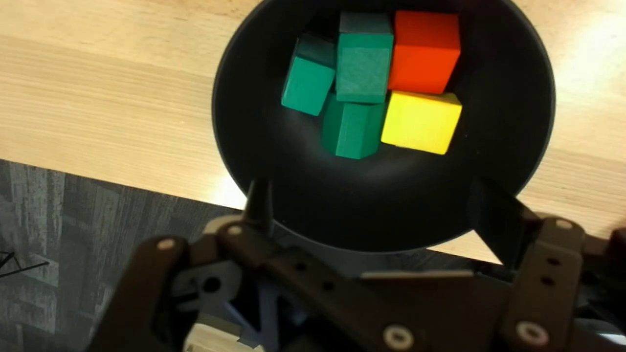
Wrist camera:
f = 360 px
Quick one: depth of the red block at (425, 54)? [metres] 0.186
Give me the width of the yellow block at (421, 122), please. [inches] 1.6
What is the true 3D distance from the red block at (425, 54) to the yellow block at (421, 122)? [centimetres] 3.9
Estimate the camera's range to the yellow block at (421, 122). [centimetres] 20.8
